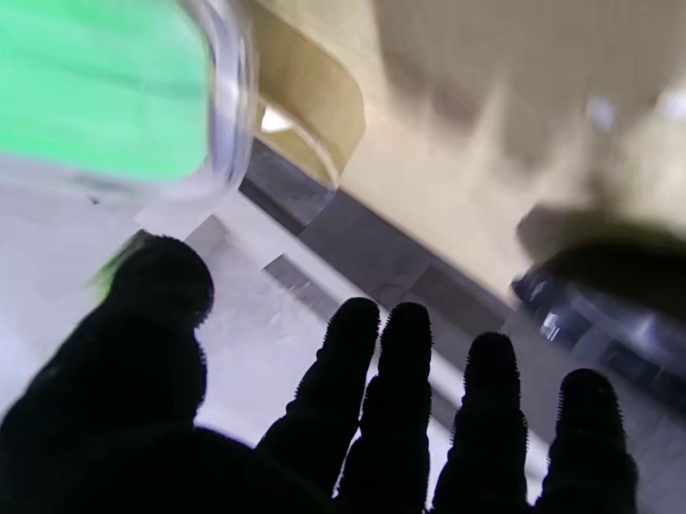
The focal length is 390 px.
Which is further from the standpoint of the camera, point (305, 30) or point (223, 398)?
point (223, 398)

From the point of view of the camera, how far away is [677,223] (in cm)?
13.1

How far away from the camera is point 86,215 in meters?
0.602

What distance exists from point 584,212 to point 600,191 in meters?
0.019

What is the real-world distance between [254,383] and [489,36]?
460 millimetres

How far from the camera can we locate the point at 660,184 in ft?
0.398

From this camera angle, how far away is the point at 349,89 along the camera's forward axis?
0.201 m

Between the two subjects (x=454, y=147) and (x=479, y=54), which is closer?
(x=479, y=54)

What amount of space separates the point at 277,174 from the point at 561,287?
453 millimetres

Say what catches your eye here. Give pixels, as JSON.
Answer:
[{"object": "green lid", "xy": [42, 78]}]

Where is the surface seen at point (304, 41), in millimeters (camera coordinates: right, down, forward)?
(-19, -106, 192)

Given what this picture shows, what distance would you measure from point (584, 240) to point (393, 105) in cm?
11.1

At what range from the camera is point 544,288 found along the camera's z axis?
0.621 ft

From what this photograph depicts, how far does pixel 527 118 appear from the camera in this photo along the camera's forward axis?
13.7cm

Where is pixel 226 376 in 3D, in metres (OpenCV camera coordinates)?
(-0.147, 0.151, 0.491)

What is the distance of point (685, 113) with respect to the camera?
96mm

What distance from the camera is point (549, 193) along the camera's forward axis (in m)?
0.167

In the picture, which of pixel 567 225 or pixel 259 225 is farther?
pixel 259 225
